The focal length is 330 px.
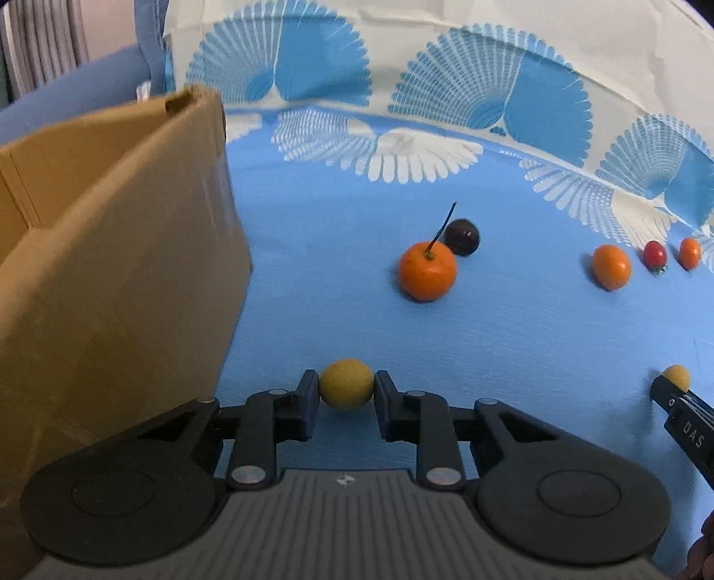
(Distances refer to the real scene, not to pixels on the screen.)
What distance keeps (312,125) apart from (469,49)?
0.724 feet

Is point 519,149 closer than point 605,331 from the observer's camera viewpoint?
No

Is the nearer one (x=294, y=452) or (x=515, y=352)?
(x=294, y=452)

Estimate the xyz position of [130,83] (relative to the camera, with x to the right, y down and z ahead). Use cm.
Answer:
(-30.6, -30.0, 31.5)

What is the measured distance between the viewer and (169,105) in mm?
130

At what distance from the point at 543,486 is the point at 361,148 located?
35.0 centimetres

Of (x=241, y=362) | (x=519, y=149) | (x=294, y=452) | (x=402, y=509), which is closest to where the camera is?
(x=402, y=509)

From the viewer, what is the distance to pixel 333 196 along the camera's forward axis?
284 mm

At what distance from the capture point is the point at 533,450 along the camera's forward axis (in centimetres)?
6.2

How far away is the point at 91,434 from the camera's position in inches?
2.96

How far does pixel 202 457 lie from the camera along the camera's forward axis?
0.233ft

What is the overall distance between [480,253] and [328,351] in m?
0.141

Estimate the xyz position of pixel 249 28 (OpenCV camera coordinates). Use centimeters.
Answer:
(-13.0, -35.3, 31.4)

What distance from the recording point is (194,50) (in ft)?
1.093

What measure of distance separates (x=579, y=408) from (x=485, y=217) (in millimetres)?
178

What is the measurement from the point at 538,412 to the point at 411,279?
0.375 feet

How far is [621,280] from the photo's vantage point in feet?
0.680

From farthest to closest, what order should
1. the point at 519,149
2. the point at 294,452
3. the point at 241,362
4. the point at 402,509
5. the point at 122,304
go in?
the point at 519,149 > the point at 241,362 > the point at 294,452 > the point at 122,304 > the point at 402,509

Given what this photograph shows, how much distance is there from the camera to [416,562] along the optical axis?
0.038 meters

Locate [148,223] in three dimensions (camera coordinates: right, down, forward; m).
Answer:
(-0.071, -0.026, 0.101)

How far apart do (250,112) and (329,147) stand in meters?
0.158

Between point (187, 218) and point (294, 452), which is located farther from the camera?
point (294, 452)

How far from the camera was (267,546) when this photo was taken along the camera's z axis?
41 mm
